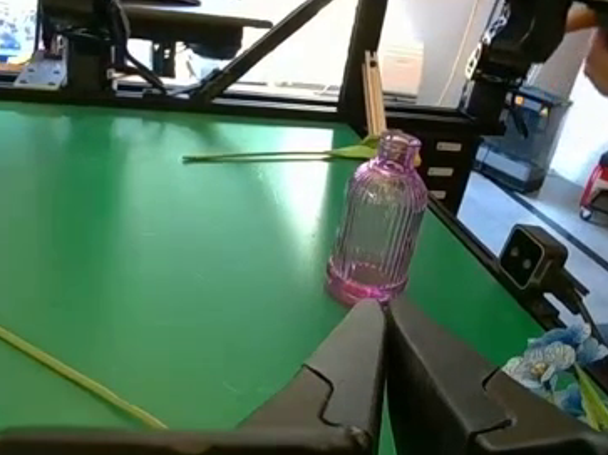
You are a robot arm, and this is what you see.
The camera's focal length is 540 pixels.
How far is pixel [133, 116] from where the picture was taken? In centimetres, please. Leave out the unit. 69.3
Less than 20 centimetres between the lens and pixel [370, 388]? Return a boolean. True
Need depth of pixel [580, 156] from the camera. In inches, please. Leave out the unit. 127.8
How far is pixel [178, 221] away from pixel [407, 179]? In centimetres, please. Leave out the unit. 21.7
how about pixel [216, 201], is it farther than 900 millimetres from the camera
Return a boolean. False
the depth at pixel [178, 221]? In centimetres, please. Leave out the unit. 49.1
